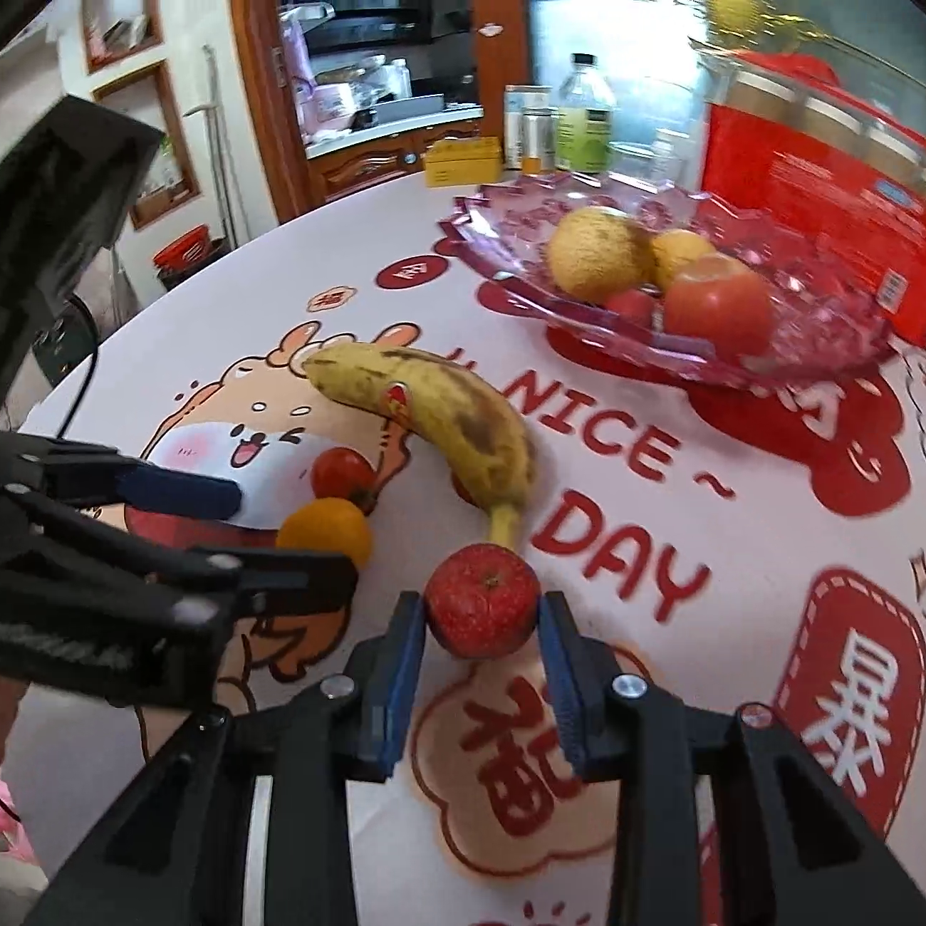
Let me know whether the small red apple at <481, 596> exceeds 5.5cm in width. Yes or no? no
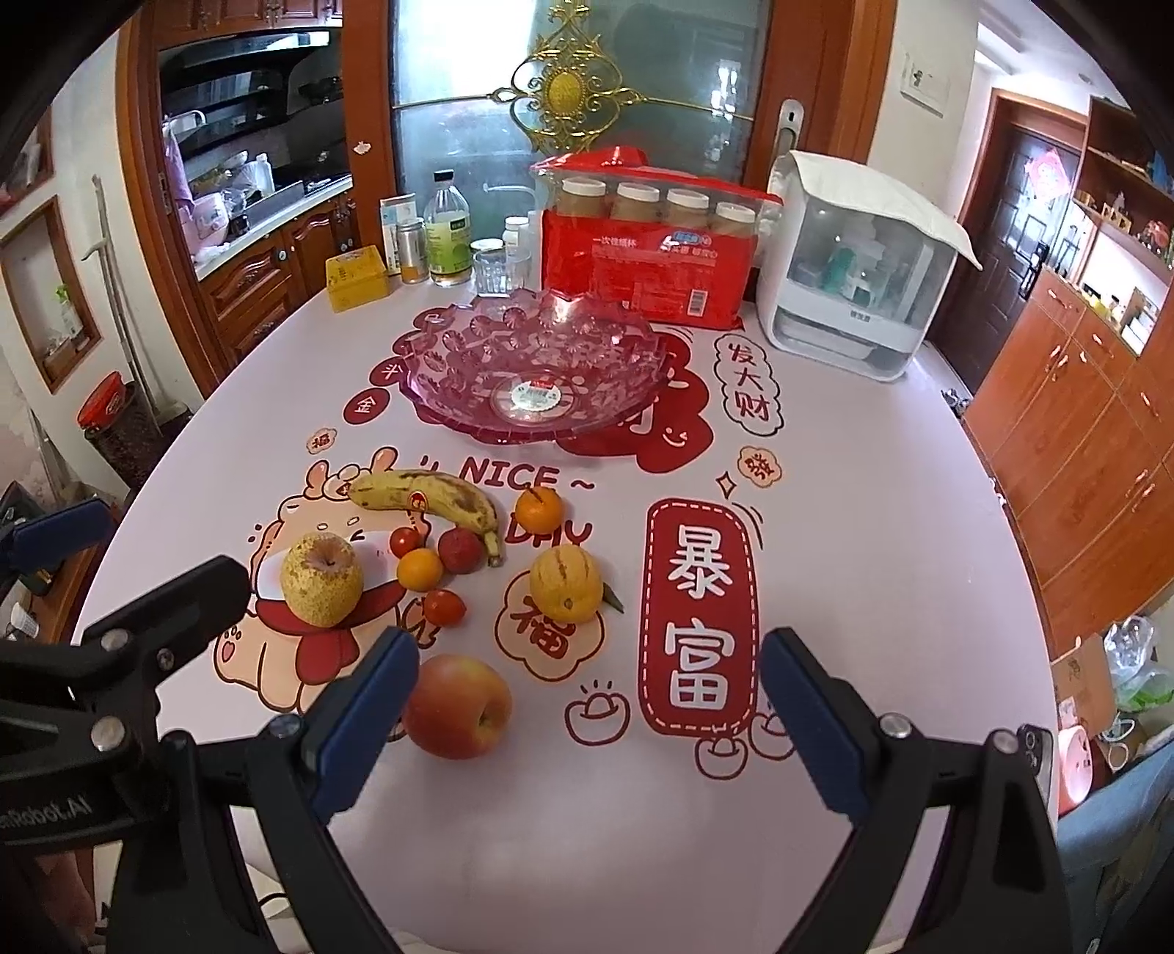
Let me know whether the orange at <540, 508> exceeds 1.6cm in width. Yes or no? yes
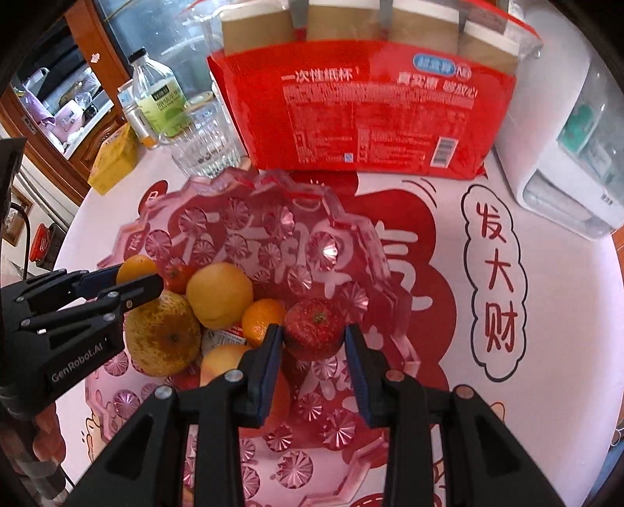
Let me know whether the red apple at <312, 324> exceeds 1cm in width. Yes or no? yes
